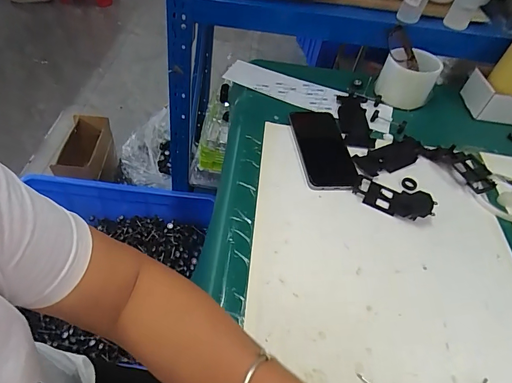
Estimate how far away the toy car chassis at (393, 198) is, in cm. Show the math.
Opposite edges: (352, 189), (433, 209)
True size ≈ 11.1 cm
Size in pixels = sqrt((433 - 352)^2 + (209 - 189)^2) = 83 px
Focal length ≈ 360 px
Depth = focal length * true size / size in pixels = 360 * 11.1 / 83 = 48.1 cm
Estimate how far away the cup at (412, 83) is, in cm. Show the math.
Opposite edges: (421, 49), (393, 107)
True size ≈ 11.6 cm
Size in pixels = sqrt((421 - 393)^2 + (107 - 49)^2) = 64 px
Depth = focal length * true size / size in pixels = 360 * 11.6 / 64 = 65.2 cm
